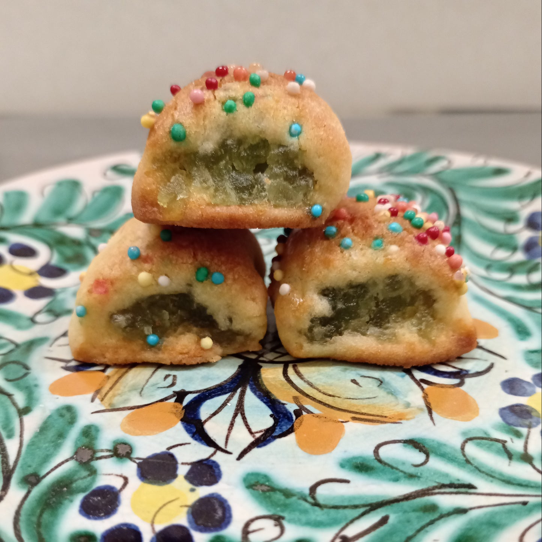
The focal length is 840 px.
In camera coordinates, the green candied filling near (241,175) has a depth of 6.4 in.
